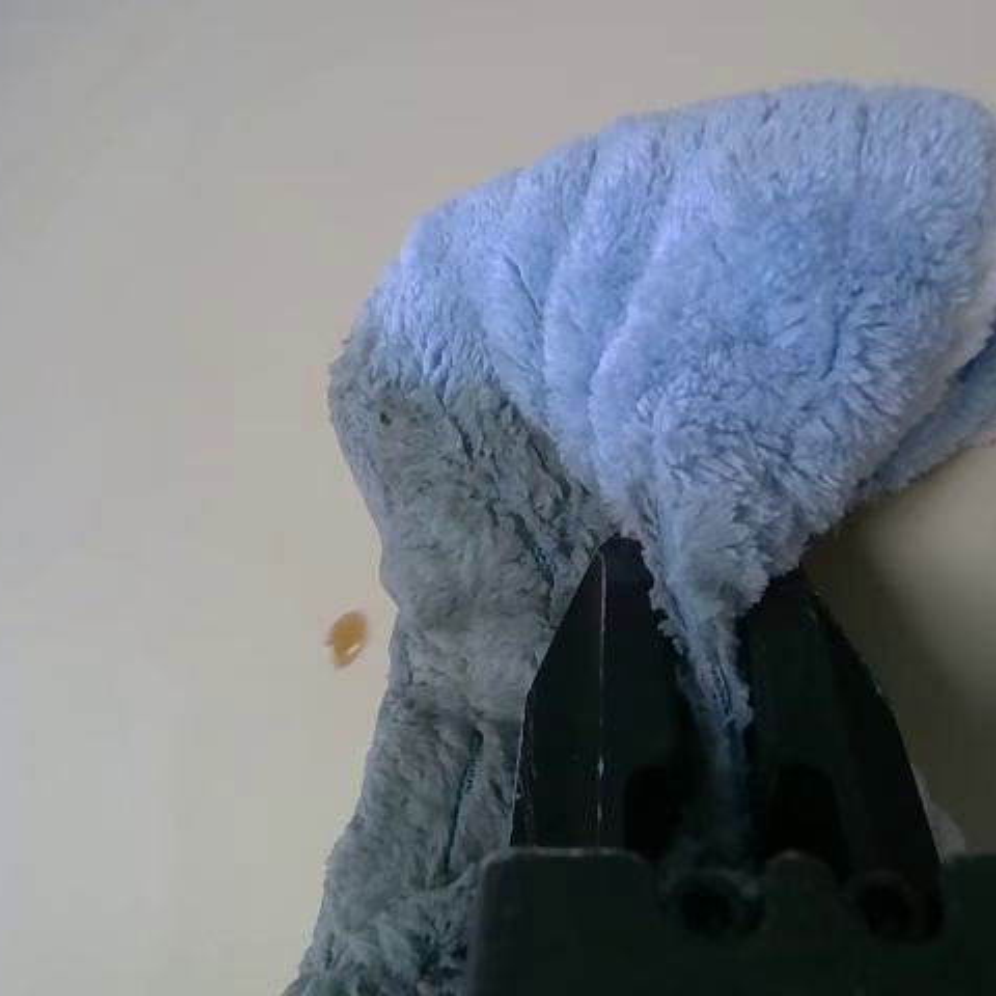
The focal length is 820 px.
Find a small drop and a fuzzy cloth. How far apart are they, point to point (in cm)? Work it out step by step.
Small drop: at (349, 631), depth ~ 17.7 cm
Fuzzy cloth: at (712, 326), depth ~ 9.8 cm
Offset in the image plane ~ 8.6 cm
Depth offset = 17.7 - 9.8 = 7.9 cm
Total distance = sqrt(offset in the image plane**2 + depth offset**2) = sqrt(8.6**2 + 7.9**2) = 11.7 cm
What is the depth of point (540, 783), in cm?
7.8
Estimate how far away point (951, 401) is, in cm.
10.6
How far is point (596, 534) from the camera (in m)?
0.116
